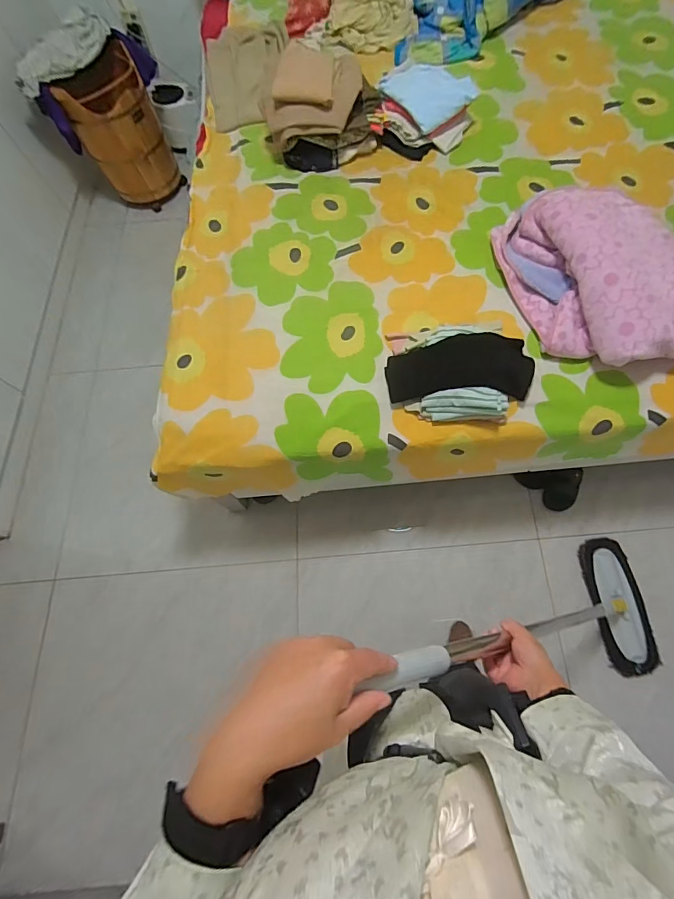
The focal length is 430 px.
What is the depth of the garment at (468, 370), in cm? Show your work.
Endpoints: (384, 370), (534, 366)
True size ≈ 36.2 cm
Size in the image = sqrt((534 - 384)^2 + (370 - 366)^2) = 150 px
Distance from the camera = focal length * true size / size in the image = 430 * 36.2 / 150 = 103.8 cm
